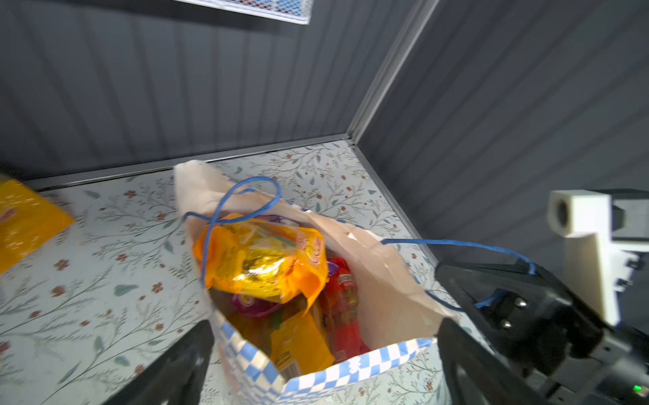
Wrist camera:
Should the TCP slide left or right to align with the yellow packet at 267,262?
My answer: left.
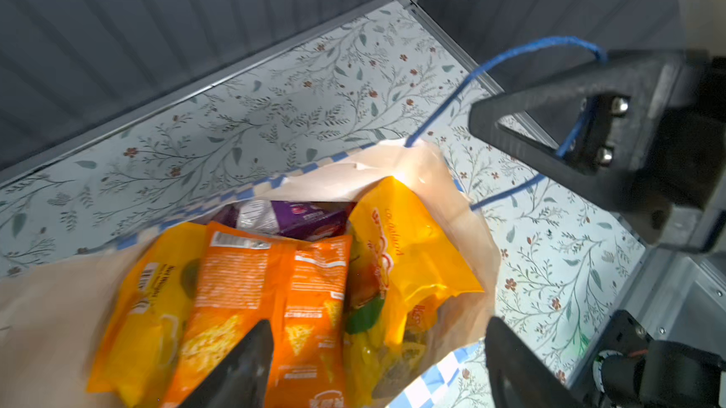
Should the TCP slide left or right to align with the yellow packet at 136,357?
My answer: left.
